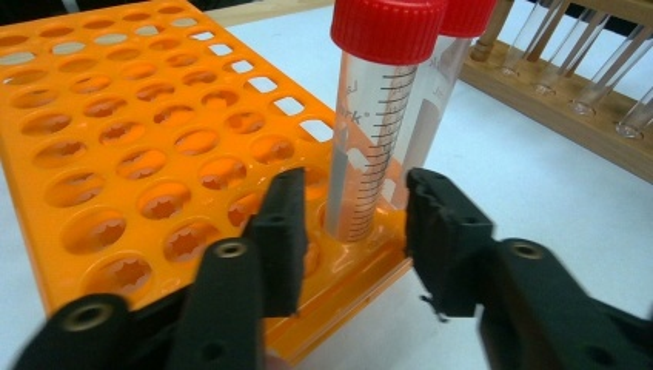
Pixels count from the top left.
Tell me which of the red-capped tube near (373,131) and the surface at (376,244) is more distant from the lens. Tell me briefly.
Farther: the surface at (376,244)

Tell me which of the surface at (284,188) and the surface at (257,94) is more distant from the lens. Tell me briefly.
Farther: the surface at (257,94)

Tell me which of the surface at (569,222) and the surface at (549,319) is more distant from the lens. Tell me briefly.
Farther: the surface at (569,222)

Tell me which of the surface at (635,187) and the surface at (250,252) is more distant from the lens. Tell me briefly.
Farther: the surface at (635,187)

